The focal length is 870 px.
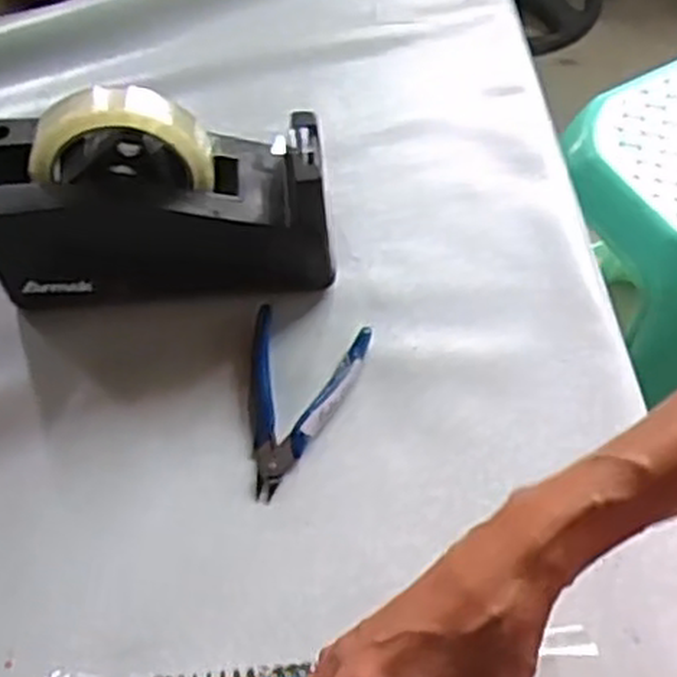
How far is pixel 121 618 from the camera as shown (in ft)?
1.449

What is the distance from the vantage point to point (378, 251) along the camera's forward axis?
1.860ft

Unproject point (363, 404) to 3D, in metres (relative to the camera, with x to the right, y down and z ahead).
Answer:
(0.014, 0.039, 0.504)

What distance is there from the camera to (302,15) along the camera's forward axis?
69.6cm

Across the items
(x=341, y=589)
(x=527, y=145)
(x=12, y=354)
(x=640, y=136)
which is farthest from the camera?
(x=640, y=136)

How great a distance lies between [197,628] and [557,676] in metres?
0.182

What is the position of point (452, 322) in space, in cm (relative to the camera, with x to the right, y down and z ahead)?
(7.1, -1.0, 54.5)

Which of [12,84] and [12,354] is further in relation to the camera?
[12,84]

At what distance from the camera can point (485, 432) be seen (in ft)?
1.646

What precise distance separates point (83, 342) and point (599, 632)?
335mm

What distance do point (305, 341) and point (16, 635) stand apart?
0.227 m

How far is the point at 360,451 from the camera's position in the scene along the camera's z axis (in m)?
0.491

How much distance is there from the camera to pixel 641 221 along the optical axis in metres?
0.925

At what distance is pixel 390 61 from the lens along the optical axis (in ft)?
2.187

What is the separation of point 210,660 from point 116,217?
0.795ft

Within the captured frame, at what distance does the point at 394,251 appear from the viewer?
0.569m

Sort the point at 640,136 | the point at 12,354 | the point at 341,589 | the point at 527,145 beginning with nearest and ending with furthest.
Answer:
the point at 341,589
the point at 12,354
the point at 527,145
the point at 640,136

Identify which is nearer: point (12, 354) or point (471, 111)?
point (12, 354)

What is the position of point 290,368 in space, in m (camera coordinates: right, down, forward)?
(-0.028, 0.018, 0.518)

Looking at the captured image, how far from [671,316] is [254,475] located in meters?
0.625

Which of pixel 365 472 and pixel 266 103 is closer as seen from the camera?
pixel 365 472

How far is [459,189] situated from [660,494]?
333 mm

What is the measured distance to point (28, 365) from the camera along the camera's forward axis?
52.0 cm
